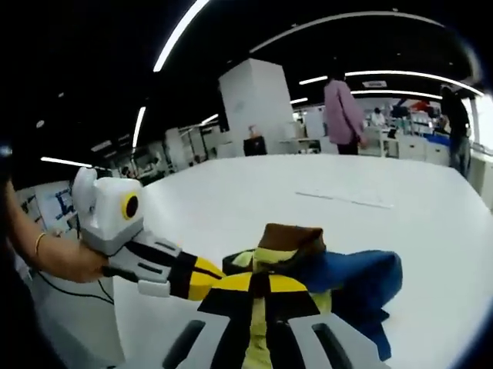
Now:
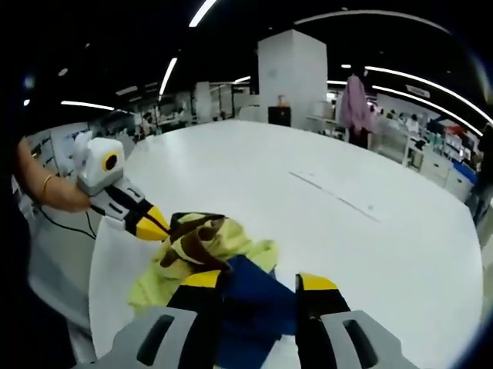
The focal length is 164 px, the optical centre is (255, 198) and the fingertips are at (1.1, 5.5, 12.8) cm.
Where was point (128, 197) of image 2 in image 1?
[160, 252]
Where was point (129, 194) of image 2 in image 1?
[160, 248]
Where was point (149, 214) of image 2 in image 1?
[199, 267]
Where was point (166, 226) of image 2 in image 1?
[221, 274]
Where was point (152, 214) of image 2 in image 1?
[202, 266]
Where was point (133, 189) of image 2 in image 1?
[162, 242]
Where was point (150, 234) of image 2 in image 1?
[205, 290]
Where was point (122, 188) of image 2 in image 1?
[147, 243]
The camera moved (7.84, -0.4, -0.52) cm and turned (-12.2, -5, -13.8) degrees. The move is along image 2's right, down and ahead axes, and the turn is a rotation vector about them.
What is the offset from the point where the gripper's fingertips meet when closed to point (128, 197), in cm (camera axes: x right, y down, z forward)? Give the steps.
Match in image 1: (160, 252)
Lens distortion: too large to triangulate
Depth ~ 18.5 cm
Right of the camera ~ -18.4 cm
Down from the camera ~ -0.2 cm
Offset = (right, down, depth) - fingertips = (-18.4, -0.2, 18.5) - (1.1, 5.5, 12.8) = (-19.5, -5.7, 5.7) cm
Would closing now pinch that exact spot? no
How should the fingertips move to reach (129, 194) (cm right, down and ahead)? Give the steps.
Match in image 1: (160, 248)
Lens distortion: too large to triangulate
Depth ~ 19.0 cm
Right of the camera ~ -18.5 cm
Down from the camera ~ -0.6 cm
Offset = (right, down, depth) - fingertips = (-18.5, -0.6, 19.0) - (1.1, 5.5, 12.8) = (-19.6, -6.1, 6.2) cm
Would closing now pinch that exact spot? no
